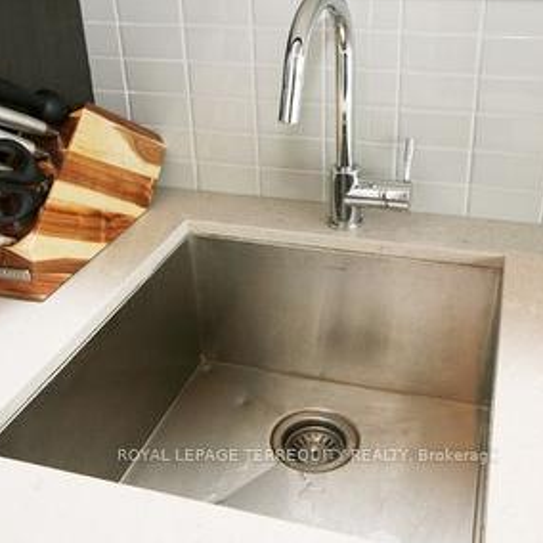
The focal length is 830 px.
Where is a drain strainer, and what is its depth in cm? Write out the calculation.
Pixel: (314, 440)
Opposite edges: (272, 440), (360, 440)
Span in the image = 360 − 272 = 88 px
Physical span ≈ 10.3 cm
Distance from the camera = focal length × physical span / span in the image = 830 × 10.3 / 88 = 97.1 cm
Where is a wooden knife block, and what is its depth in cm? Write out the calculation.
Pixel: (79, 205)
Opposite edges: (6, 295), (142, 127)
Span in the image = √((142 − 6)² + (295 − 127)²) = 216 px
Physical span ≈ 24.1 cm
Distance from the camera = focal length × physical span / span in the image = 830 × 24.1 / 216 = 92.6 cm
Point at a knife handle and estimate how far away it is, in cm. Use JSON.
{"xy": [14, 94], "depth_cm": 86.3}
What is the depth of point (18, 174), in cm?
83.2
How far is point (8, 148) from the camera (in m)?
0.83
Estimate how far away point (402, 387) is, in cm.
102.7
